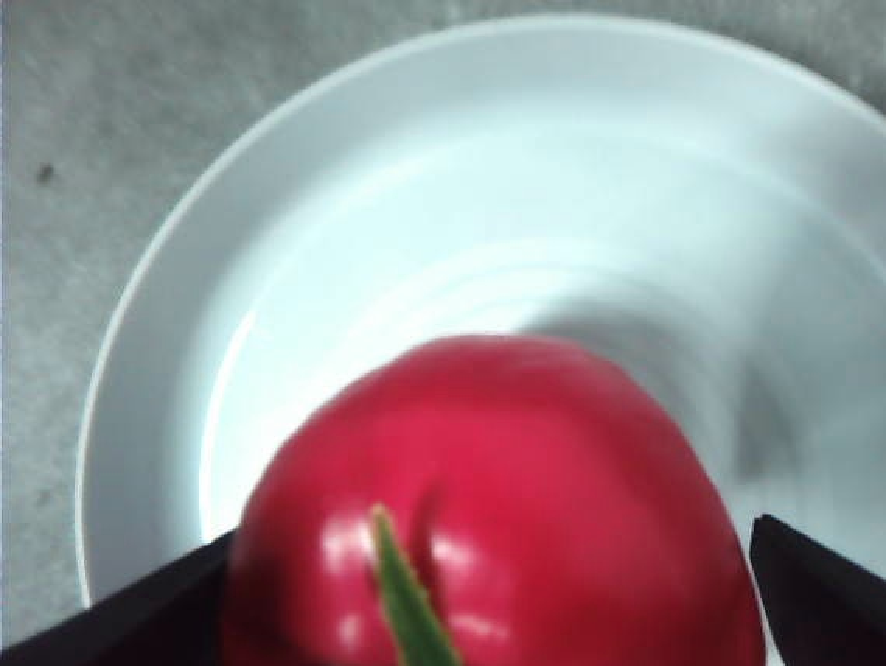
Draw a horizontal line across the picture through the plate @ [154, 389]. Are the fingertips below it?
Yes.
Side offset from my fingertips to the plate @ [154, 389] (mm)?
Left 77 millimetres.
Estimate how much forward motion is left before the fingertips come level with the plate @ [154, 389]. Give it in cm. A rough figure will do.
4 centimetres.
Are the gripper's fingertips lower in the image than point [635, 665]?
No.
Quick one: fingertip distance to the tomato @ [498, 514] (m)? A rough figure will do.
0.05 metres.
